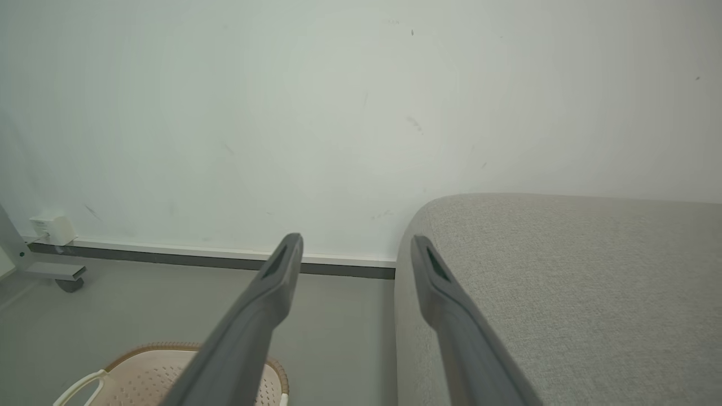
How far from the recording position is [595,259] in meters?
0.294

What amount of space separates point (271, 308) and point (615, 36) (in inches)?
28.10

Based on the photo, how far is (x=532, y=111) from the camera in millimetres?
539

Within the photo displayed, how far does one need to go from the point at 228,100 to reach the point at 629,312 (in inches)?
28.43

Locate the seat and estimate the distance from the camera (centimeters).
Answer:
(564,282), 27.3 centimeters

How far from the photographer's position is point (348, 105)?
1.868ft

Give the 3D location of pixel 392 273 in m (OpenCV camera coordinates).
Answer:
(0.094, 0.138, 0.785)

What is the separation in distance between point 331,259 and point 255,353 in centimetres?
70.9

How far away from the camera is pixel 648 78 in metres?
0.482

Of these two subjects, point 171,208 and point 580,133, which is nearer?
point 580,133

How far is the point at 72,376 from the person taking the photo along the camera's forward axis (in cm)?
53.6

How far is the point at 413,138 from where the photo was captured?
590 mm

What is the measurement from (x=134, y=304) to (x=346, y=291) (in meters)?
0.562

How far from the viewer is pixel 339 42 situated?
0.511 m

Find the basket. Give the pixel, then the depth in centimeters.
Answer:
(140, 375), 43.8 centimeters

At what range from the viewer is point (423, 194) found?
2.151 ft

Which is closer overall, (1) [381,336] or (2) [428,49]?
(2) [428,49]

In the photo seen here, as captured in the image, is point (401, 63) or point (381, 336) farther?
point (381, 336)

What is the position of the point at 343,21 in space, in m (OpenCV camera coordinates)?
(-0.031, -0.374, 0.494)
